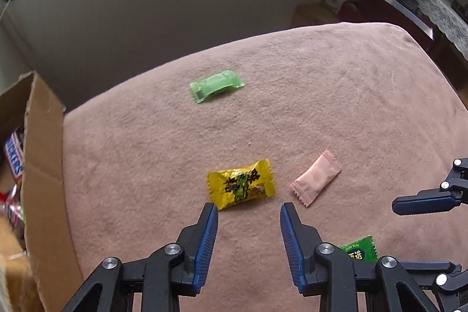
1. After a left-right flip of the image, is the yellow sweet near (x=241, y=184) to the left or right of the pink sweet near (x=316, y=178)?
right
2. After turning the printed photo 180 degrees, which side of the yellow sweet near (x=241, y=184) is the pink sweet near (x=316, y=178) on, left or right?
left
